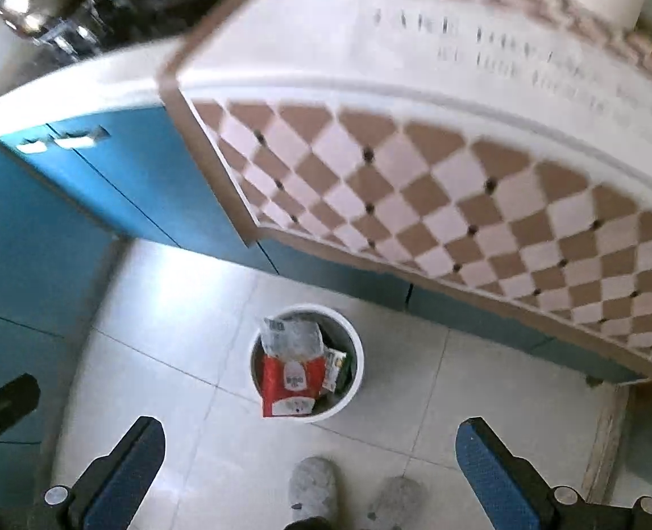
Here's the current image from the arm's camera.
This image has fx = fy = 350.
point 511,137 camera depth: 23.9 centimeters
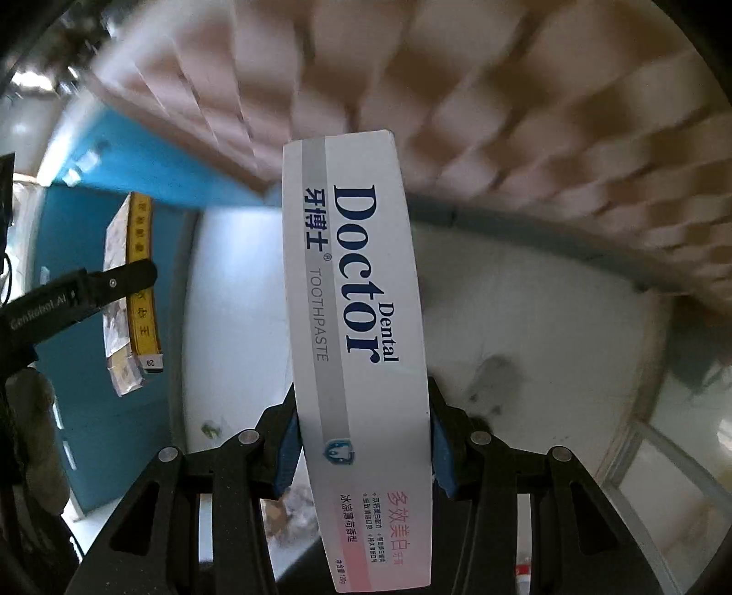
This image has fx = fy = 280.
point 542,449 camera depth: 60.9 centimeters
